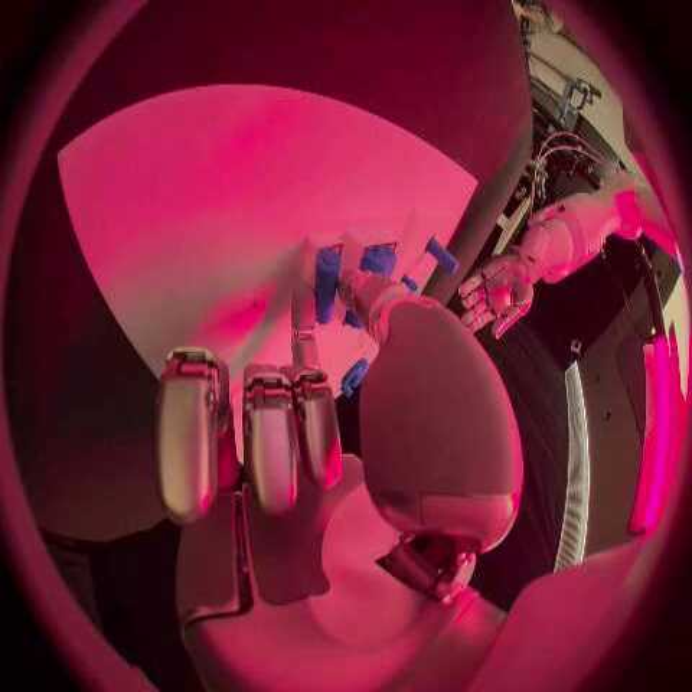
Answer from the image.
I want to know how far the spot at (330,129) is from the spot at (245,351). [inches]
roughly 5.0 in
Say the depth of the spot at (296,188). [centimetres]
8.7 cm or so.
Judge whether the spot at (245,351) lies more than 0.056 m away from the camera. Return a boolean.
true
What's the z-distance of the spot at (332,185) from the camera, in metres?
The spot at (332,185) sits about 0.099 m away.
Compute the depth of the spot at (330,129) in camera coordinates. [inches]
Close to 3.0 in.
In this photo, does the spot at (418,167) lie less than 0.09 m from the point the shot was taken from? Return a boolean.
false
